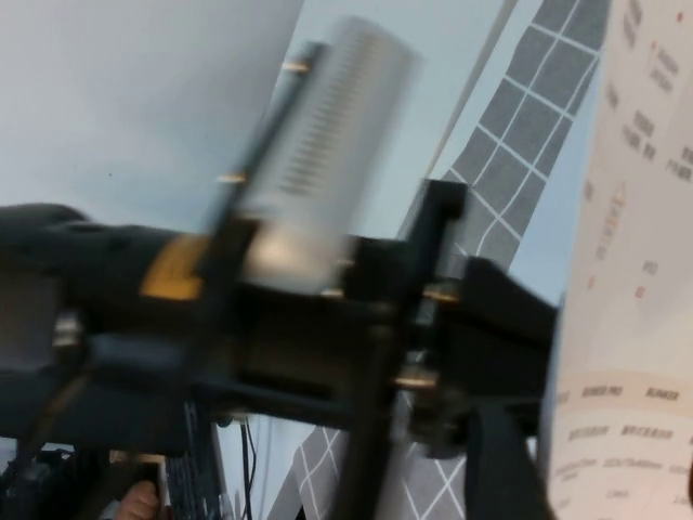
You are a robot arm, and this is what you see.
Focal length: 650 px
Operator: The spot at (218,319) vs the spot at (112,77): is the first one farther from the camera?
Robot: No.
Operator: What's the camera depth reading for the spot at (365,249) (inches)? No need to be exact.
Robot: 8
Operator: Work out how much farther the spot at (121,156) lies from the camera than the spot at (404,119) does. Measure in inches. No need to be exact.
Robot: 24
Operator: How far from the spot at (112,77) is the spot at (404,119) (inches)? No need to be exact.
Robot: 27
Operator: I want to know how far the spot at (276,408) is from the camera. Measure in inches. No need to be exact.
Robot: 7
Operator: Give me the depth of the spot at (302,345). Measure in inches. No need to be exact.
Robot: 7
